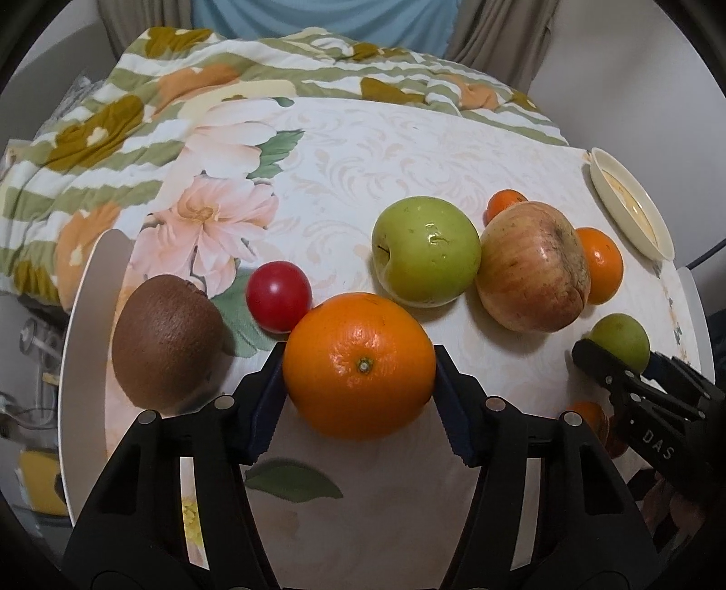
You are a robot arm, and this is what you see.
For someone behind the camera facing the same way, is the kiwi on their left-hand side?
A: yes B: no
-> A
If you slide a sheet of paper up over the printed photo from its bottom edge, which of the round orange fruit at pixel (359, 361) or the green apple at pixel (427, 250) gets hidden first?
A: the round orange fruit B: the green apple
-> A
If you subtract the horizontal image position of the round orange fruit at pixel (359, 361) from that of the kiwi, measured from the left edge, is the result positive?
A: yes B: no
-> B
